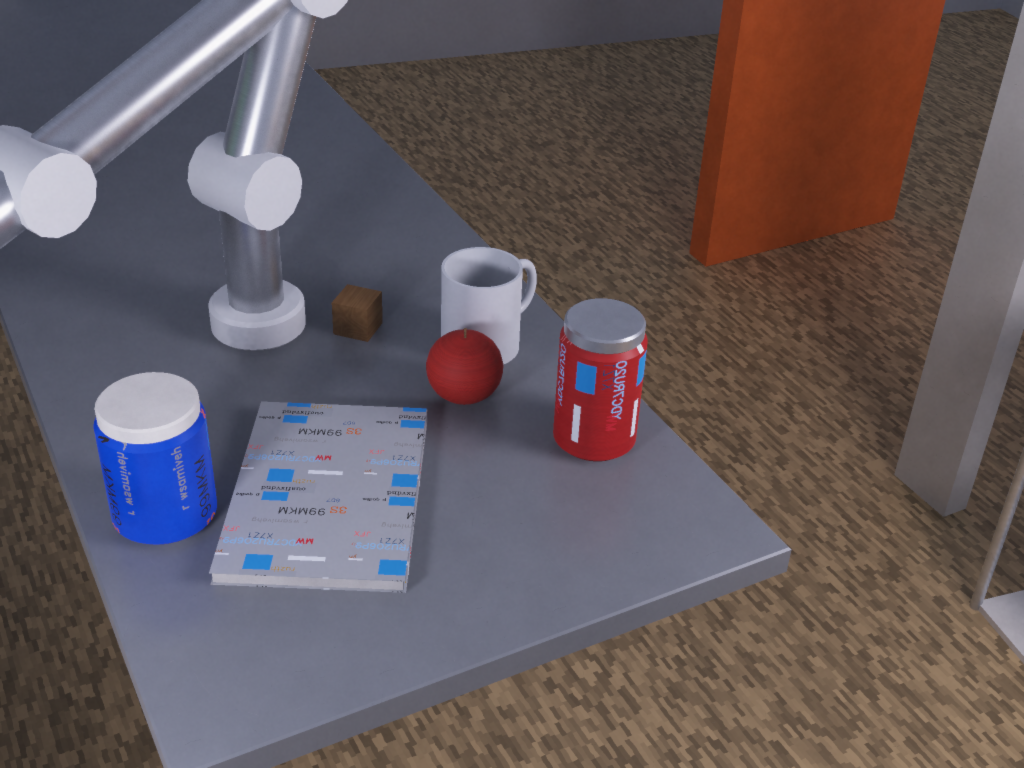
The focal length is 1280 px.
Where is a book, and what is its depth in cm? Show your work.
Position in the image: (324, 499)
Endpoints: (233, 492), (417, 500)
Span in the image = sqrt((417 - 233)^2 + (500 - 492)^2) = 184 px
Actual span: about 16.1 cm
Depth = focal length * actual span / span in the image = 1280 * 16.1 / 184 = 112.0 cm
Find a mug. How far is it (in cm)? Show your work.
Position in the image: (486, 303)
Endpoints: (441, 290), (521, 312)
Span in the image = sqrt((521 - 441)^2 + (312 - 290)^2) = 83 px
Actual span: about 8.4 cm
Depth = focal length * actual span / span in the image = 1280 * 8.4 / 83 = 129.5 cm
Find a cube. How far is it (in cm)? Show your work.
Position in the image: (357, 312)
Endpoints: (332, 307), (382, 318)
Span in the image = sqrt((382 - 332)^2 + (318 - 307)^2) = 51 px
Actual span: about 5.5 cm
Depth = focal length * actual span / span in the image = 1280 * 5.5 / 51 = 138.0 cm
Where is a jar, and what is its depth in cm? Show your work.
Position in the image: (599, 379)
Endpoints: (592, 460), (607, 299)
Span in the image = sqrt((607 - 592)^2 + (460 - 299)^2) = 162 px
Actual span: about 15.0 cm
Depth = focal length * actual span / span in the image = 1280 * 15.0 / 162 = 118.5 cm
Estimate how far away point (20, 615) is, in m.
2.124
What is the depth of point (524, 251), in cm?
316.4
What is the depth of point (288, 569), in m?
1.048
